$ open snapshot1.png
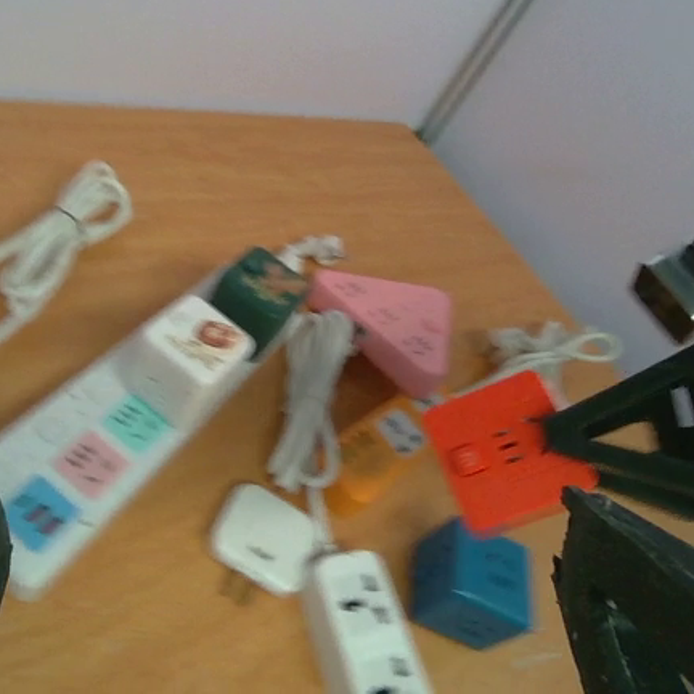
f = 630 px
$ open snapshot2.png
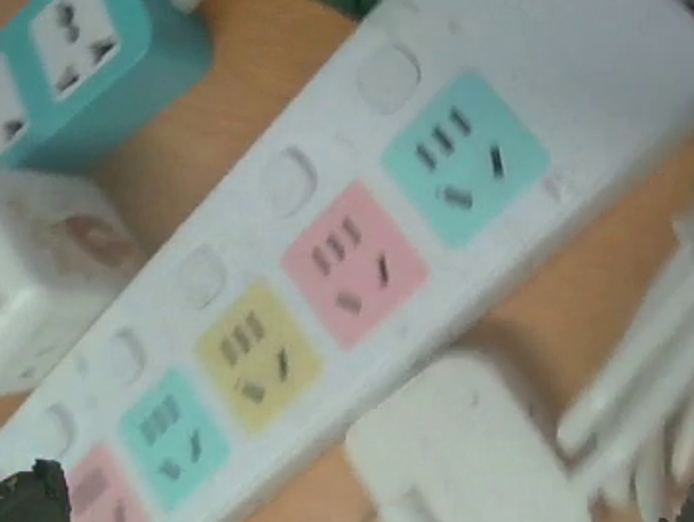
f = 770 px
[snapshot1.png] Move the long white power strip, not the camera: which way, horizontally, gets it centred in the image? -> right
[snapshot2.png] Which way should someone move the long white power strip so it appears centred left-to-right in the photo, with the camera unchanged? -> left
